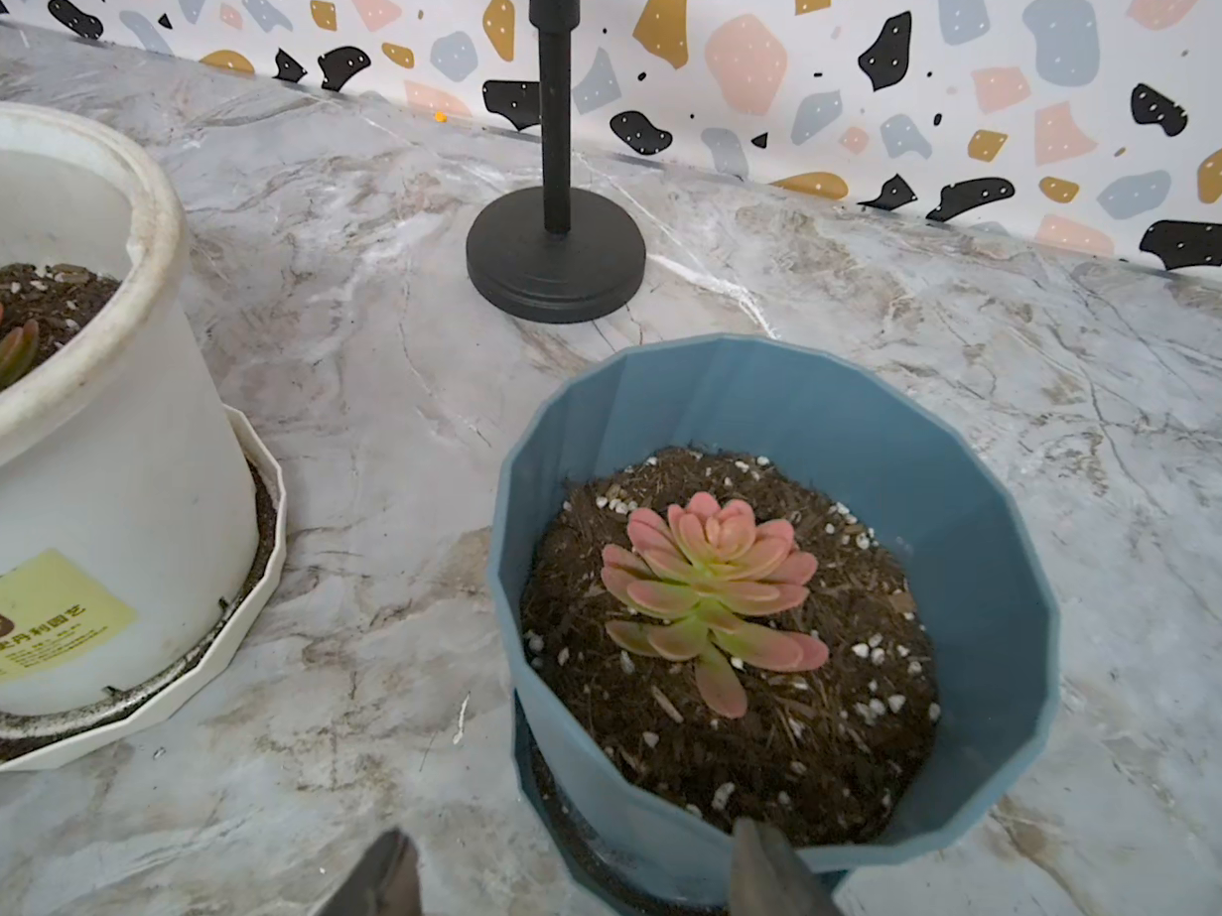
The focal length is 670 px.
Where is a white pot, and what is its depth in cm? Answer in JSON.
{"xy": [69, 507], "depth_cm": 18.5}
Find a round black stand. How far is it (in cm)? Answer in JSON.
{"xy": [546, 276], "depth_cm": 38.4}
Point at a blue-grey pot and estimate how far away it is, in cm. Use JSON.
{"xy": [750, 396], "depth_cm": 22.0}
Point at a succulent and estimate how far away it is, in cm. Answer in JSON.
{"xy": [711, 570], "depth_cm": 18.9}
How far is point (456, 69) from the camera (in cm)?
51.7
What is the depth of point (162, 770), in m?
0.243
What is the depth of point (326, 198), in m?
0.442
